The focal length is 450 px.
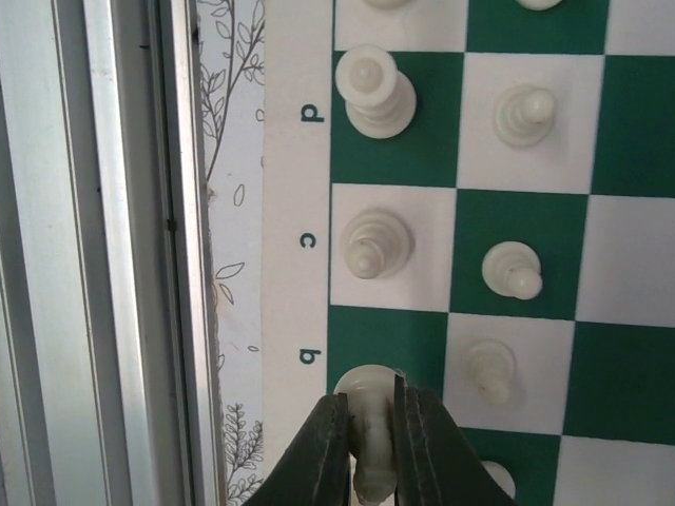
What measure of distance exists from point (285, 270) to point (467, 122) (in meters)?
0.070

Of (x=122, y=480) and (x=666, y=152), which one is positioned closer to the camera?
(x=666, y=152)

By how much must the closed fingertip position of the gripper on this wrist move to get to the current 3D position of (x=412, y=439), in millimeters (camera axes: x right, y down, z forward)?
(3, -4, -22)

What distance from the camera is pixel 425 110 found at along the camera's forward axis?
127 mm

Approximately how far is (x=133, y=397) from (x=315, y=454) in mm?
114

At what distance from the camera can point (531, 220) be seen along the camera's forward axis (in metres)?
0.126

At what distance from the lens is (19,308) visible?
0.526ft

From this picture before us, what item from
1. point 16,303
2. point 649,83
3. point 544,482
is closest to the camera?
point 649,83

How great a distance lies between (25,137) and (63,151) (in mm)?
13

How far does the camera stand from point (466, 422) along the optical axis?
0.139 metres

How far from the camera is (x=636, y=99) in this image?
0.116 m

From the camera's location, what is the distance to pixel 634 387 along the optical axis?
0.128 meters

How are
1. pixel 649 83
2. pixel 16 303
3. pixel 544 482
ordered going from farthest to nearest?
pixel 16 303 > pixel 544 482 > pixel 649 83

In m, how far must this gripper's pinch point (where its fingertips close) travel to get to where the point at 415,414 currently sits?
0.017

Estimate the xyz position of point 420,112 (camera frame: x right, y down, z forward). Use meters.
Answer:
(0.024, -0.040, 0.128)

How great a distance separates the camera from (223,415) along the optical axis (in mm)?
156

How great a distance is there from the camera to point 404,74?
127mm

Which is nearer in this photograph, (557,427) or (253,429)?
(557,427)

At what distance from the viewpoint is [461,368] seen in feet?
0.449

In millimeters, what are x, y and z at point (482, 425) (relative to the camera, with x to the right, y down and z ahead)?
(46, 54, 139)

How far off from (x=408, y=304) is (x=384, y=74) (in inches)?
2.74

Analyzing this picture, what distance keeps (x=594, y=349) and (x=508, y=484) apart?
50 mm

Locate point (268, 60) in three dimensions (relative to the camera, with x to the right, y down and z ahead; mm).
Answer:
(-20, -56, 133)

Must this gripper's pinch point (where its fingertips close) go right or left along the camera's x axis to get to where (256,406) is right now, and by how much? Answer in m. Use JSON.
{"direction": "left", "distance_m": 0.036}

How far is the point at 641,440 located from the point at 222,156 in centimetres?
15.5

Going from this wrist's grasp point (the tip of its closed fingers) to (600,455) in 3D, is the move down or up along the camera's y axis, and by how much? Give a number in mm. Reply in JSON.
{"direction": "down", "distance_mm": 28}

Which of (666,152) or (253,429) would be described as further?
(253,429)
